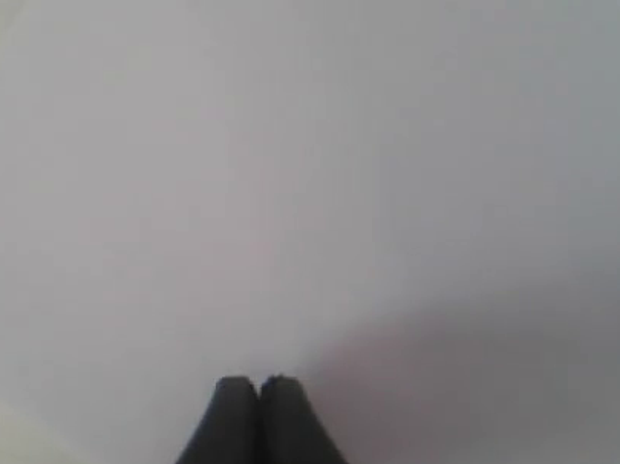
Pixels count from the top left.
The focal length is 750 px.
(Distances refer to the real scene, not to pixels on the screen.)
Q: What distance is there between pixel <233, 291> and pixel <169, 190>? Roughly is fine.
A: approximately 0.02 m
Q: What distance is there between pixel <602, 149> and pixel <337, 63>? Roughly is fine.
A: approximately 0.05 m
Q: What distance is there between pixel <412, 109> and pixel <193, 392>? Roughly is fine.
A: approximately 0.06 m
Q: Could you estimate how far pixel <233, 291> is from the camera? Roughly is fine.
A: approximately 0.13 m
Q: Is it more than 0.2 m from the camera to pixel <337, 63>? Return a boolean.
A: false
